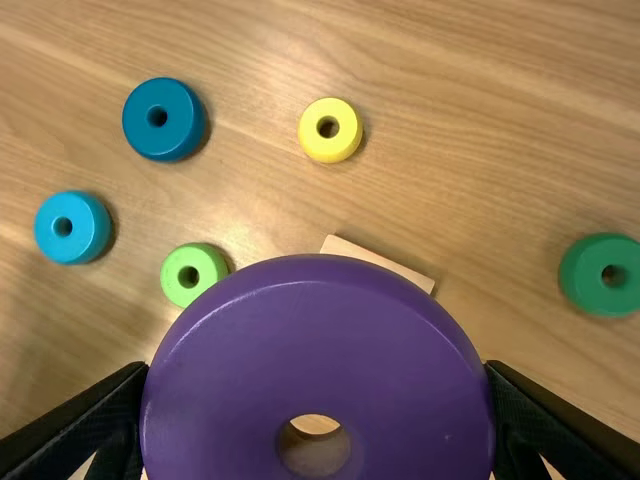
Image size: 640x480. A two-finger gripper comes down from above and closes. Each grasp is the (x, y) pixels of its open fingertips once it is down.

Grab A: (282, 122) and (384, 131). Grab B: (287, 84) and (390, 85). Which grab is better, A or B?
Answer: A

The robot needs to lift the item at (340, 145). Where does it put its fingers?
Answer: [[289, 152], [373, 119]]

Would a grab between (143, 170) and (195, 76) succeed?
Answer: Yes

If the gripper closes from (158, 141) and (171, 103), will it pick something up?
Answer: No

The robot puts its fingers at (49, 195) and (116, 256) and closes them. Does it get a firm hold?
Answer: Yes

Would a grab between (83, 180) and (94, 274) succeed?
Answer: Yes

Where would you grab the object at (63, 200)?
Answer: [[77, 276], [83, 179]]

